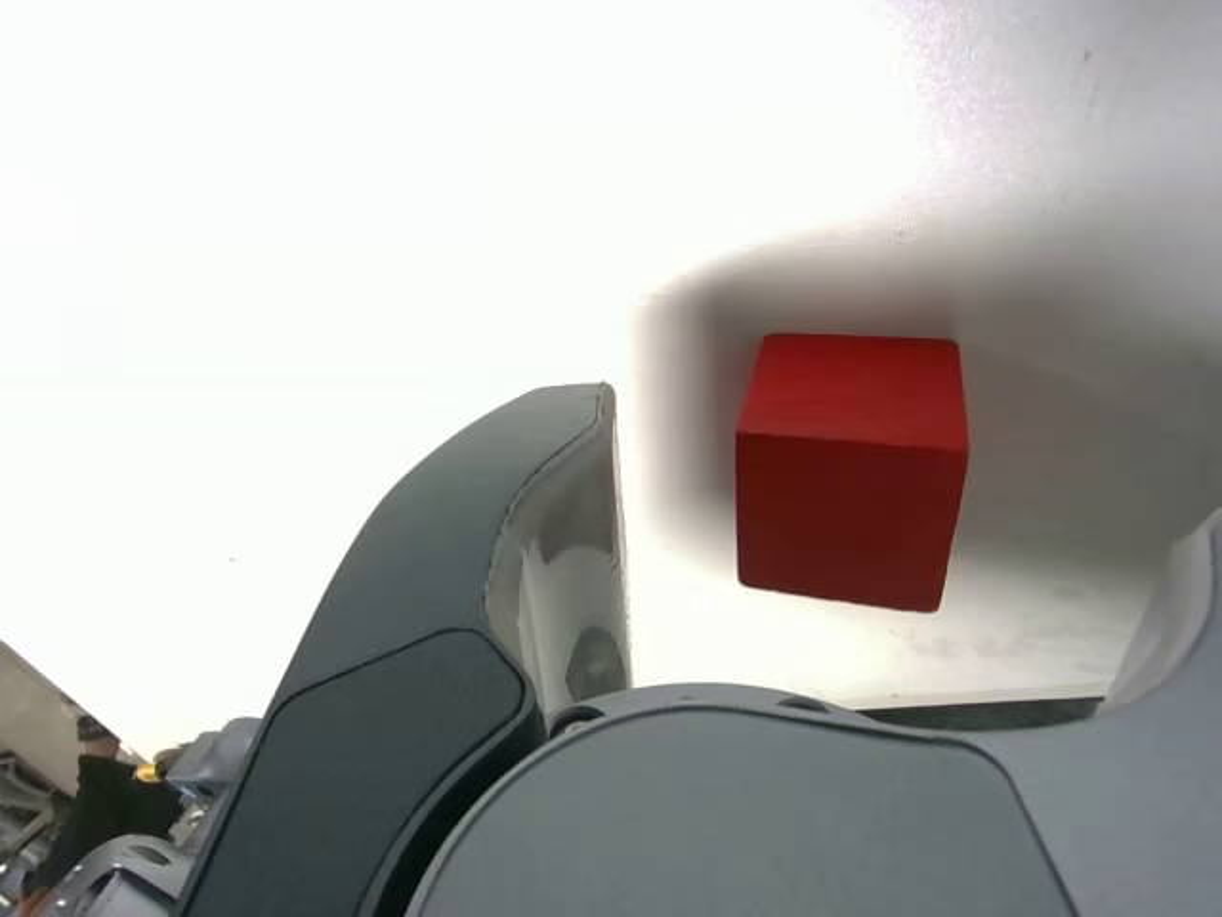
- Could you tell me whether the red cube at x=850, y=440 would fit into a gap 80 mm wide? Write 1 for yes and 0 for no.
- 1
- Estimate the camera's range to the red cube at x=850, y=440.
- Approximately 130 mm
